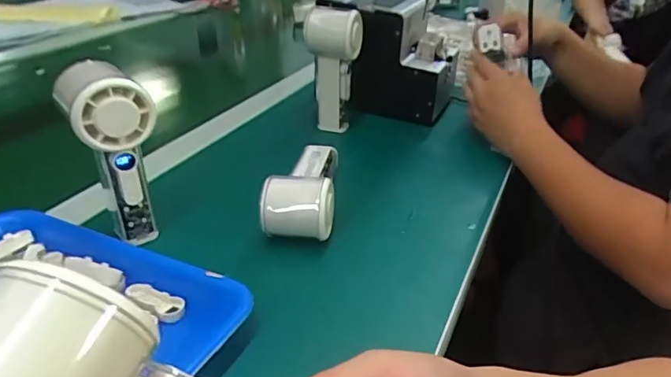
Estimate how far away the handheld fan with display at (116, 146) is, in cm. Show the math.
Edges: (77, 61), (158, 236)
Physical size ≈ 16.0 cm
Size in the image = √((158 - 77)² + (236 - 61)²) = 193 px
Focal length ≈ 510 px
Depth = focal length × physical size / size in the image = 510 × 16.0 / 193 = 42.3 cm
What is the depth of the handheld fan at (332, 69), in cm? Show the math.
Edges: (335, 8), (322, 130)
Physical size ≈ 15.6 cm
Size in the image = √((335 - 322)² + (130 - 8)²) = 123 px
Depth = focal length × physical size / size in the image = 510 × 15.6 / 123 = 64.7 cm
